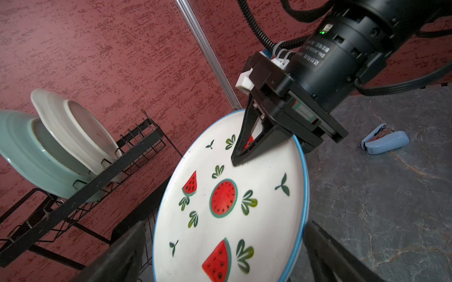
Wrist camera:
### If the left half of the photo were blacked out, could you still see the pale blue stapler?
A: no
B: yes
B: yes

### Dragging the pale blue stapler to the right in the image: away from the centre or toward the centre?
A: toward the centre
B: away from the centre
B: away from the centre

